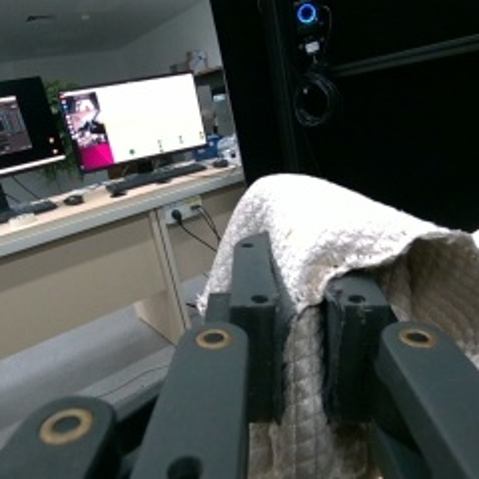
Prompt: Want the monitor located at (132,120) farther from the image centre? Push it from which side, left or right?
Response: right

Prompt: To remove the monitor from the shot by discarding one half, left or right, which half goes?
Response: left

